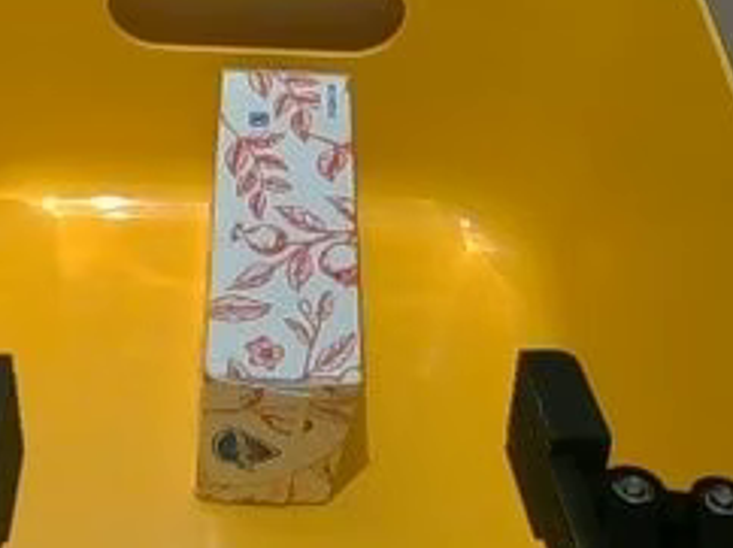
Query: What is the length of the lone carton at its widest or tallest, whichever is longer?
Result: 115mm.
Query: Before I do anything, I need to know how wide the lone carton is.
Result: 36mm.
Query: Roughly how far is the deep yellow bin at column 552, row 95 from the lone carton at column 286, row 274 in the actual scene?
Result: 102mm.
